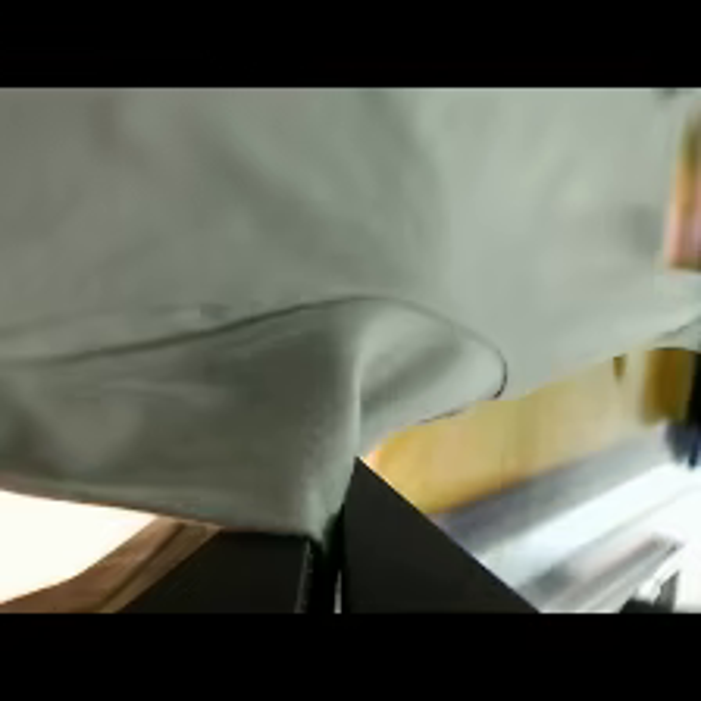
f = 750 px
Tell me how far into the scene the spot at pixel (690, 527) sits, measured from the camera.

~81 cm

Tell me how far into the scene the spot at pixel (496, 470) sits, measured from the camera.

~53 cm

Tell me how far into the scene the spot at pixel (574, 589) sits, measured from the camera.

~63 cm

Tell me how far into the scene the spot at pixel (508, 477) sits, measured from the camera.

~54 cm

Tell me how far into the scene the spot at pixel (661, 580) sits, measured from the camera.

~77 cm

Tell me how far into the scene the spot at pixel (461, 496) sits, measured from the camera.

~51 cm

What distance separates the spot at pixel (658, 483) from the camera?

~73 cm

